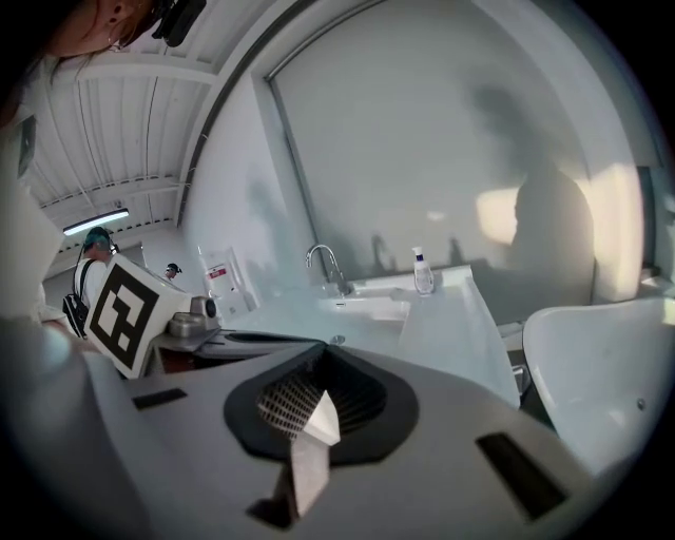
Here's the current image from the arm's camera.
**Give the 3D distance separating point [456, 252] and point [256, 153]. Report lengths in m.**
about 1.230 m

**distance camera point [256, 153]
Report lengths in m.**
about 0.827 m

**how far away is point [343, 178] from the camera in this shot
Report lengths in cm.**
about 74.5 cm

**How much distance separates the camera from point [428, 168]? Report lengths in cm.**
about 53.3 cm

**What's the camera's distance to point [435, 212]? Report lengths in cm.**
about 57.4 cm

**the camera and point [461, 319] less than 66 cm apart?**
yep

